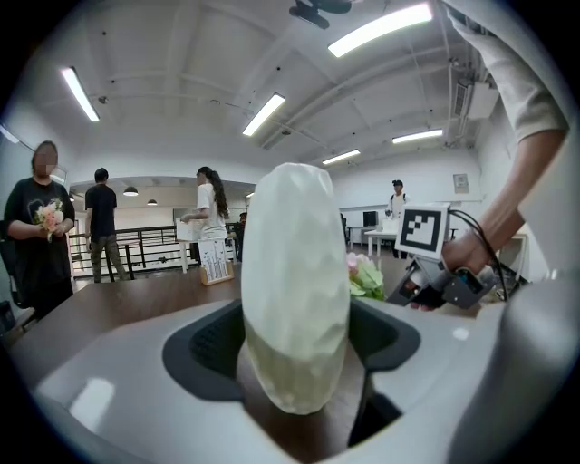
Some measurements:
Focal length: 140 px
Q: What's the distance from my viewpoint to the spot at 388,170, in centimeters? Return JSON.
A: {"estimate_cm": 369.8}
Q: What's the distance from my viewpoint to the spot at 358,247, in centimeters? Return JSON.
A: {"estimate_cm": 431.4}
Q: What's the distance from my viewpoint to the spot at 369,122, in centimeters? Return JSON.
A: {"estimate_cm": 258.7}
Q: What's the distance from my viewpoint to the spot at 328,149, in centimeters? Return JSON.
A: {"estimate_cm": 369.3}
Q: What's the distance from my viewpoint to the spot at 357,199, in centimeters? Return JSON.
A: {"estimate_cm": 452.0}
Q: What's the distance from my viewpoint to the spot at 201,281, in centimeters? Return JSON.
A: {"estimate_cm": 39.3}
